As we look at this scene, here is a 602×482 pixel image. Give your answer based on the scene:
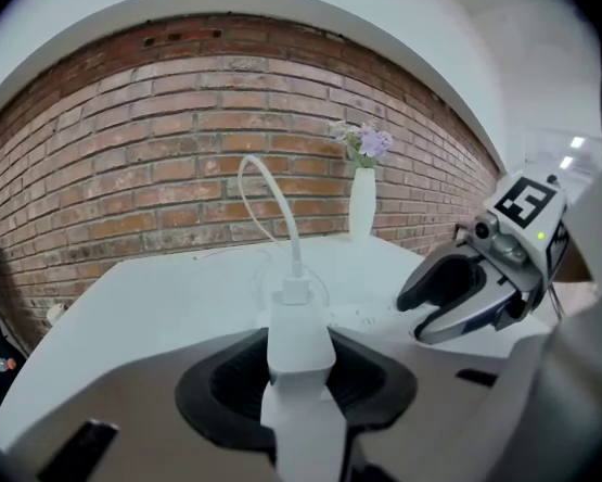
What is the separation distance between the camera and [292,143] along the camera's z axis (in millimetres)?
418

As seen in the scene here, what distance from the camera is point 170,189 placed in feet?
1.11

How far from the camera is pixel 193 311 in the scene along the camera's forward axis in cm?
19.8

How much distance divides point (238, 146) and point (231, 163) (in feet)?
0.16

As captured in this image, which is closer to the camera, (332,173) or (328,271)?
(328,271)

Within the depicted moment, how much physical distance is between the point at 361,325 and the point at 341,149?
1.632 ft

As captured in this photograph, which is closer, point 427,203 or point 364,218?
point 364,218

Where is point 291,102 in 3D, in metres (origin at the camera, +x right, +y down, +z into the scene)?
(-0.024, -0.386, 0.380)

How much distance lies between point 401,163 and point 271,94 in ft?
1.79

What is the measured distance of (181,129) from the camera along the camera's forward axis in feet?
1.00

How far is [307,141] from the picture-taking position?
1.412 ft

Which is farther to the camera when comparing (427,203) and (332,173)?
(427,203)

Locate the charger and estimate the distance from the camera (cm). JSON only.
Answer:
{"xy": [298, 334], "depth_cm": 7.9}

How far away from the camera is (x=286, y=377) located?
6.4 cm

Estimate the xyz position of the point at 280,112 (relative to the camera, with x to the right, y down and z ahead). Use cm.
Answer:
(-5.3, -35.0, 38.0)

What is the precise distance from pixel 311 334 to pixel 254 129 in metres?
0.47

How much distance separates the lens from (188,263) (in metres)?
0.33

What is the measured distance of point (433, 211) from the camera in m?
0.76
